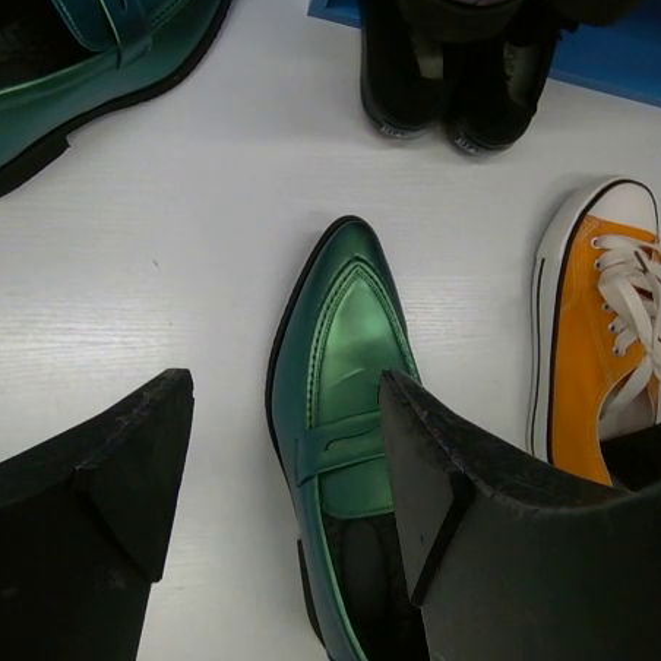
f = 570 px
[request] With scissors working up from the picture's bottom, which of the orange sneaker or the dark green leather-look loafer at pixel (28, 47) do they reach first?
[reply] the orange sneaker
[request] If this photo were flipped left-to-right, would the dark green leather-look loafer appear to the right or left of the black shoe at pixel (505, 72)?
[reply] right
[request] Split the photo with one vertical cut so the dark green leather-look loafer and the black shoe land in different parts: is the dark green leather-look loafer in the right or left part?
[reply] left
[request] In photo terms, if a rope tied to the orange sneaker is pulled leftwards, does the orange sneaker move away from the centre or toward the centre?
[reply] toward the centre
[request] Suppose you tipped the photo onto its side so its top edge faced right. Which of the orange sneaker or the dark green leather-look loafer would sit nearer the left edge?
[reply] the orange sneaker
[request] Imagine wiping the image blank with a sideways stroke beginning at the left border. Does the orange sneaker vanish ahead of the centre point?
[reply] no
